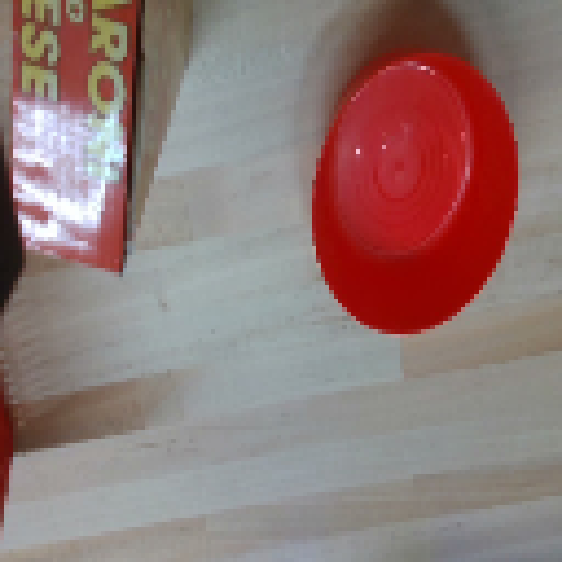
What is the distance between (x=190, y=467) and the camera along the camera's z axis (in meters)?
0.420

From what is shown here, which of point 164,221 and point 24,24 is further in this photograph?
point 164,221

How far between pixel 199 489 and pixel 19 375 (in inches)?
5.78

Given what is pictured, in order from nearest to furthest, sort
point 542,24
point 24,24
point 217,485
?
point 24,24
point 542,24
point 217,485

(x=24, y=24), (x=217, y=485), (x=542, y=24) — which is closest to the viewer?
(x=24, y=24)

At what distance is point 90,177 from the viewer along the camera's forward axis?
177mm

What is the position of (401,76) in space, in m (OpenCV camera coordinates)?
(0.070, -0.089, 0.318)

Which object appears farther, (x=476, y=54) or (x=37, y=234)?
(x=476, y=54)

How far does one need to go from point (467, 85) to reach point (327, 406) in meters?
0.193

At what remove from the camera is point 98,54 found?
16.3 cm

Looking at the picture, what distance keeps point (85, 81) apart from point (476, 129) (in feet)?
0.778

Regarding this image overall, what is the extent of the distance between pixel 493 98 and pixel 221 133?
0.507 feet

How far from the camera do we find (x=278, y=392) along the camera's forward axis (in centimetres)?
39.8

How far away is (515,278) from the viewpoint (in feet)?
1.204

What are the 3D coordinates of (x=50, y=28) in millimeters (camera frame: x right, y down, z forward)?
(-68, -55, 161)

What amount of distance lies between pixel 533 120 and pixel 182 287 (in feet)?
0.764

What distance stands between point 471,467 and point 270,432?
159mm

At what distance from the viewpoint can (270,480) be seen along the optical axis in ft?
1.403

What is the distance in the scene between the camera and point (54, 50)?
0.163m

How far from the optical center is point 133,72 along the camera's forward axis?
6.52 inches

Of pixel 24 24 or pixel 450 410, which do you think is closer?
pixel 24 24

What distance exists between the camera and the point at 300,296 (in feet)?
1.209

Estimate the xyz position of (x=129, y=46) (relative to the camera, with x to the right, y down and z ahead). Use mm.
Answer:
(-45, -52, 162)
